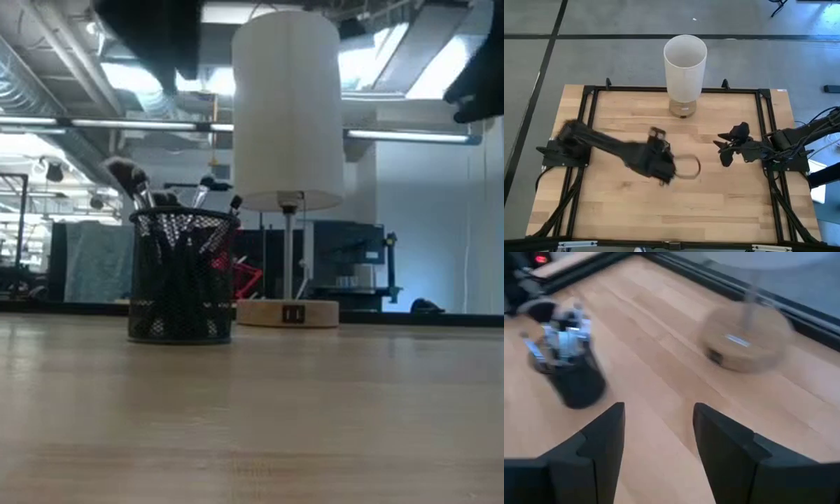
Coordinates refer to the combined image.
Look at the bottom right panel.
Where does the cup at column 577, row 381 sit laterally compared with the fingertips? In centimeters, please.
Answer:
My estimate is 9.9 centimeters left.
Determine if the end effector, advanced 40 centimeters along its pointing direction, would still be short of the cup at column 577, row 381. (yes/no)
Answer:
No
